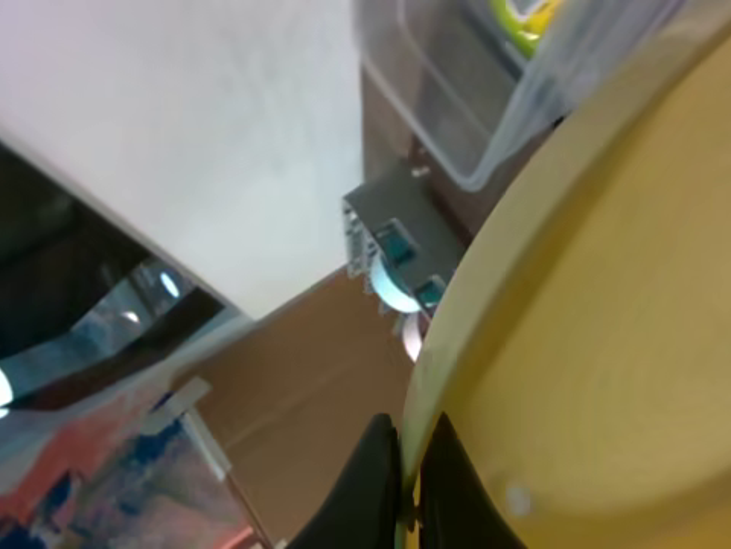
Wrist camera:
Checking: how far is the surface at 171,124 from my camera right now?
53.8 cm
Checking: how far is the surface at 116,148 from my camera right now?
52.8 cm
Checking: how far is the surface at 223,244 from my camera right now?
84.6 cm
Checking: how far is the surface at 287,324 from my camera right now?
131.5 cm
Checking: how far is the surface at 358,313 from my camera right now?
131.5 cm
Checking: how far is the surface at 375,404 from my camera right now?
125.4 cm
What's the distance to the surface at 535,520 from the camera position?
12.7 cm
